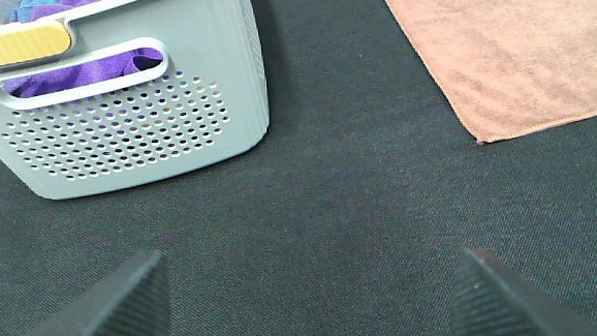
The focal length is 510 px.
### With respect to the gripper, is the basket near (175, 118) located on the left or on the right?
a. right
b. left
b

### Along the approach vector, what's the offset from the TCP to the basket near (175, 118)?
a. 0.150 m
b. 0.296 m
b

